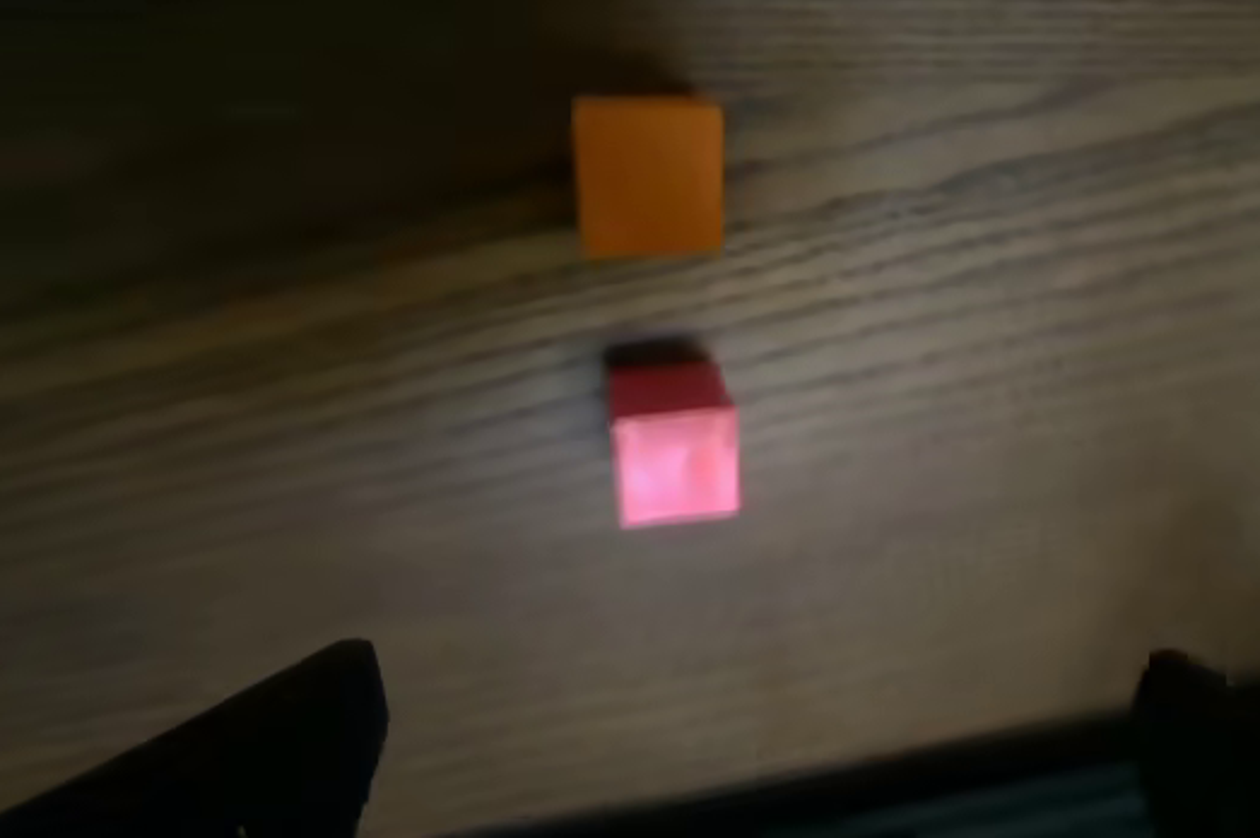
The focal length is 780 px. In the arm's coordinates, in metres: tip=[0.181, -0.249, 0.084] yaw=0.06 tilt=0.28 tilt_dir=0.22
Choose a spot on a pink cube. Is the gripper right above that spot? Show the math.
Pink cube: at (675, 463)
Going straight down, the gripper lands at: (674, 445)
Offset right in the image ~ 0.001 m
Offset up in the image ~ -0.005 m
Image right, in the arm's axes = (cos(yaw), sin(yaw)) = (cos(0.06), sin(0.06)) = (0.998, 0.060)
Image up, in the arm's axes = (-sin(yaw), cos(yaw)) = (-0.060, 0.998)
Move = offset right * image right + offset up * image up = 0.001 * (0.998, 0.060) + (-0.005) * (-0.060, 0.998) = (0.001, -0.005) m
New position = tip + move = (0.181, -0.249) + (0.001, -0.005) = (0.182, -0.254) m
Distance to move = sqrt(0.001**2 + (-0.005)**2) = 0.005 m
Lined up (within 0.02 m)? 0.005 < 0.02, so yes
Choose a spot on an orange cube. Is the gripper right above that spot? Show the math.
Orange cube: at (644, 174)
Going straight down, the gripper lands at: (674, 445)
Offset right in the image ~ -0.002 m
Offset up in the image ~ 0.053 m
Image right, in the arm's axes = (cos(yaw), sin(yaw)) = (cos(0.06), sin(0.06)) = (0.998, 0.060)
Image up, in the arm's axes = (-sin(yaw), cos(yaw)) = (-0.060, 0.998)
Move = offset right * image right + offset up * image up = -0.002 * (0.998, 0.060) + 0.053 * (-0.060, 0.998) = (-0.005, 0.053) m
New position = tip + move = (0.181, -0.249) + (-0.005, 0.053) = (0.176, -0.196) m
Distance to move = sqrt((-0.005)**2 + 0.053**2) = 0.053 m
Lined up (within 0.02 m)? 0.053 >= 0.02, so no
